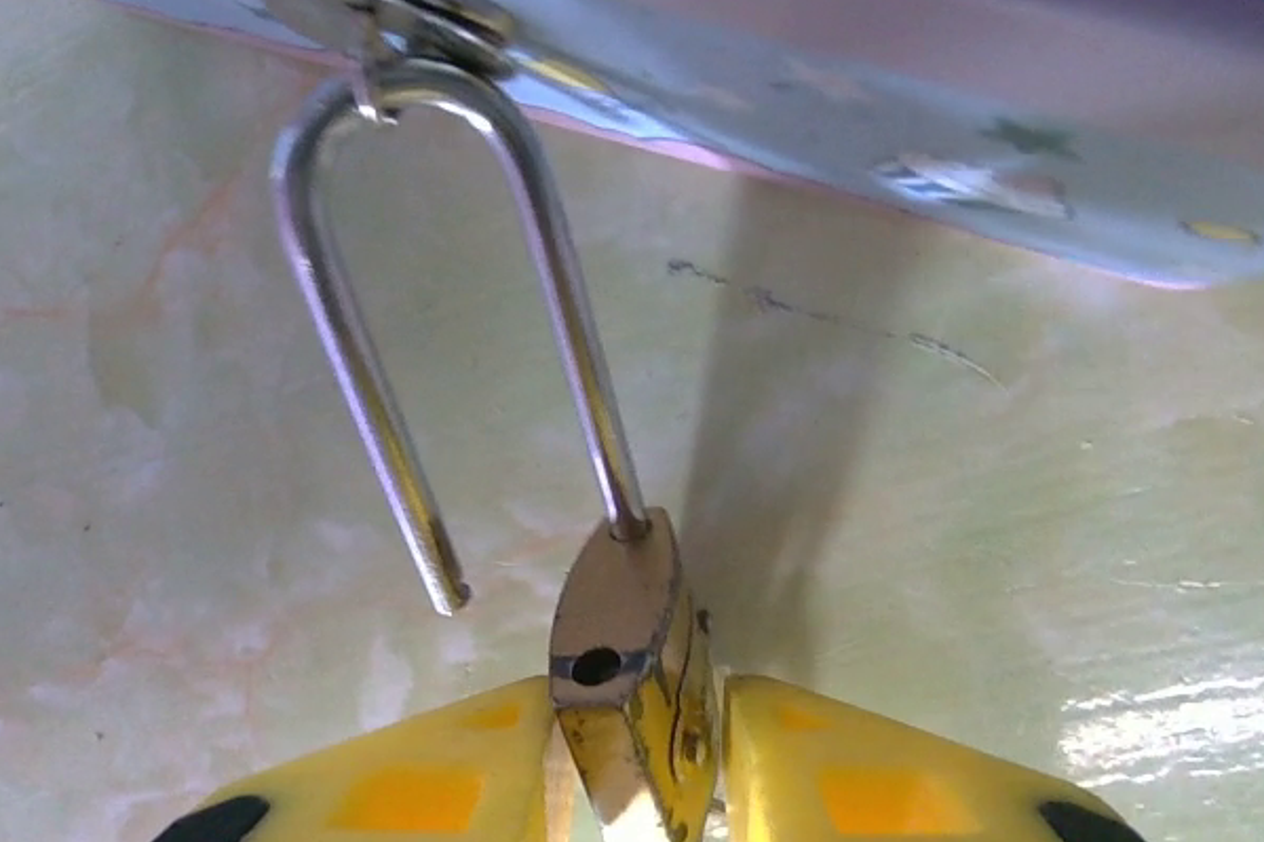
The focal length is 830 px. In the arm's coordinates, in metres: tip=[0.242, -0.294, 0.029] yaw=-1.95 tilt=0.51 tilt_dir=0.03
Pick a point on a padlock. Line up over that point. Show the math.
Padlock: pixel (617, 629)
Going straight down, the gripper lands at: (646, 665)
Error right in the image ≈ -0.002 m
Error up in the image ≈ 0.007 m
Image right, in the arm's axes = (cos(yaw), sin(yaw)) = (cos(-1.95), sin(-1.95)) = (-0.370, -0.929)
Image up, in the arm's axes = (-sin(yaw), cos(yaw)) = (0.929, -0.370)
Move = error right · image right + error up · image up = -0.002 · (-0.370, -0.929) + 0.007 · (0.929, -0.370) = (0.007, -0.001) m
New position = tip + move = (0.242, -0.294) + (0.007, -0.001) = (0.249, -0.295) m
Length of the move = √(0.007² + (-0.001)²) = 0.007 m
Lined up before moving (within 0.02 m)? 0.007 < 0.02, so yes
